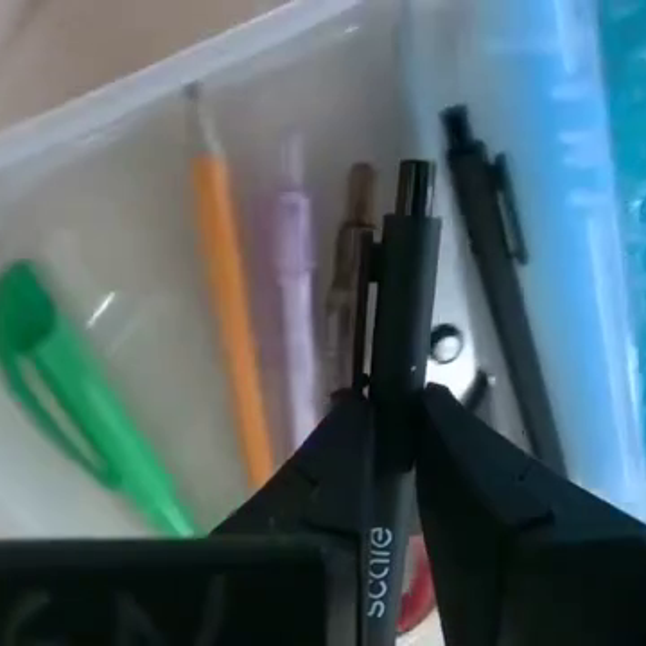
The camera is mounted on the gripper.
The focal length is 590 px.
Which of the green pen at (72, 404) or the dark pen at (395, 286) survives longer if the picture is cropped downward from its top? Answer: The green pen
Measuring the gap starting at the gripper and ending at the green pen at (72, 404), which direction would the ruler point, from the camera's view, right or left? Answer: Left
